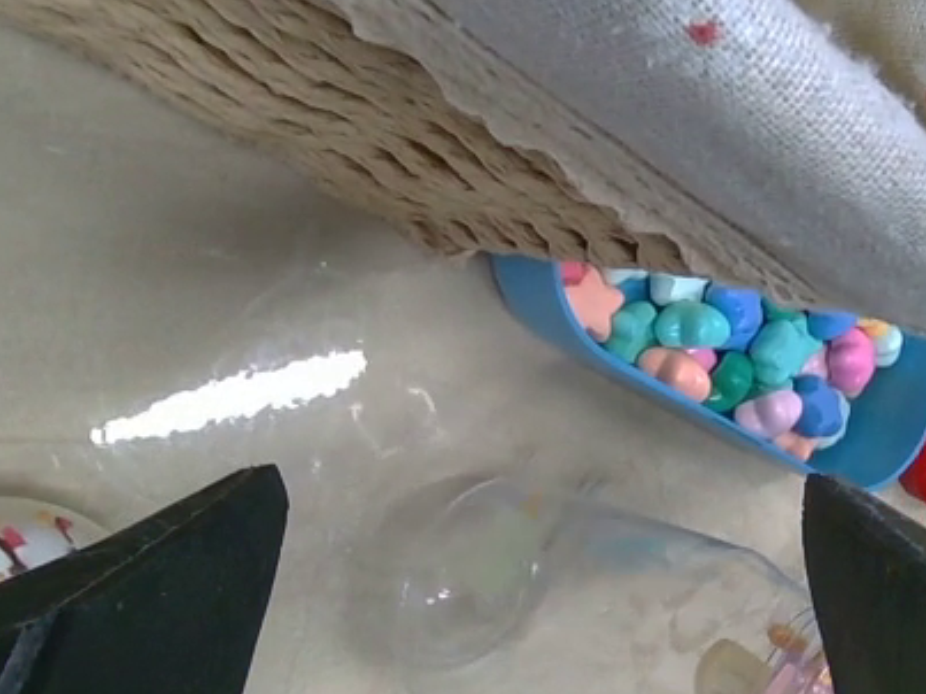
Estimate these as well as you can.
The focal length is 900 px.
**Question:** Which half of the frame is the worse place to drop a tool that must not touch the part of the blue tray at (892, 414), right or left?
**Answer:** right

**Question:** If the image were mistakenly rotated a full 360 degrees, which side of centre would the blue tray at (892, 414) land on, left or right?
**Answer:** right

